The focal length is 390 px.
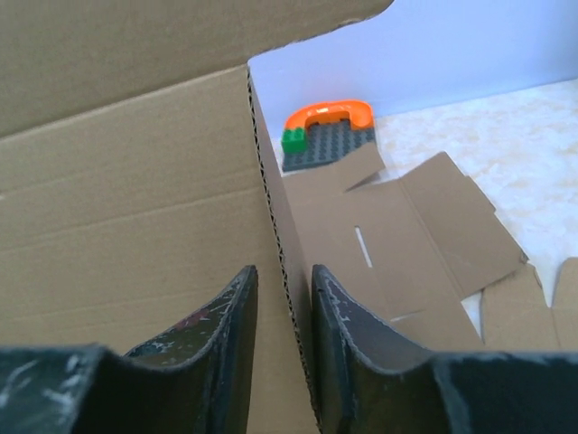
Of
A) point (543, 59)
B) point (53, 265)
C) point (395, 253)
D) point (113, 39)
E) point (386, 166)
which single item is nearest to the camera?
point (113, 39)

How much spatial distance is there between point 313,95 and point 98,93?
0.505 m

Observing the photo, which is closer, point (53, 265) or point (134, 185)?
point (134, 185)

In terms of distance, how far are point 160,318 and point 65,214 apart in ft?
0.199

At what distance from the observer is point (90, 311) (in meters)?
0.185

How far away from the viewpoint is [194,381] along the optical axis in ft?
0.187

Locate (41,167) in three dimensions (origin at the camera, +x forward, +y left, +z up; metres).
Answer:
(0.152, 0.096, 0.019)

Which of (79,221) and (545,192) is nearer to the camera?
(79,221)

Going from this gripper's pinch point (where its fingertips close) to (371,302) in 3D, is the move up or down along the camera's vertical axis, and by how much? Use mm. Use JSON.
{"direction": "down", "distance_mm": 54}

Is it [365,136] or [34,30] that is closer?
[34,30]

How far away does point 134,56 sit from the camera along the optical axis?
0.121 m

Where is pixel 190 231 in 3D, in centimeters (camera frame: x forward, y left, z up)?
(15.3, 3.9, -0.5)

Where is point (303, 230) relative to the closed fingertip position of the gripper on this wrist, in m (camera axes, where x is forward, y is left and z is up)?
(0.284, -0.018, 0.007)

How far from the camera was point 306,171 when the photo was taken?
1.678 feet

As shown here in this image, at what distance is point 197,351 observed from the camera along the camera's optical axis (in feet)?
0.233

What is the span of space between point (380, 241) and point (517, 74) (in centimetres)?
37.8

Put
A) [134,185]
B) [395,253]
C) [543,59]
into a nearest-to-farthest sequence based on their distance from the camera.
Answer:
[134,185]
[395,253]
[543,59]

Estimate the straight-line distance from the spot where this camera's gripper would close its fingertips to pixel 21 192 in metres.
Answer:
0.112

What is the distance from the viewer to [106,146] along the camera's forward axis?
0.141 meters

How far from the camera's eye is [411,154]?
19.45 inches

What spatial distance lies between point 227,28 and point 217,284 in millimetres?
98

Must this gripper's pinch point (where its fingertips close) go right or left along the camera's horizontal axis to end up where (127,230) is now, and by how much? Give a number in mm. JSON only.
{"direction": "left", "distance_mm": 64}

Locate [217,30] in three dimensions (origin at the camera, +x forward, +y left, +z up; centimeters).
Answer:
(11.2, 2.0, 5.3)

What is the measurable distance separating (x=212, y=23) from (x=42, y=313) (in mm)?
163

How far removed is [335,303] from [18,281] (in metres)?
0.161

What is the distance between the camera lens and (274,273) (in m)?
0.153

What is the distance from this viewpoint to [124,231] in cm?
15.9
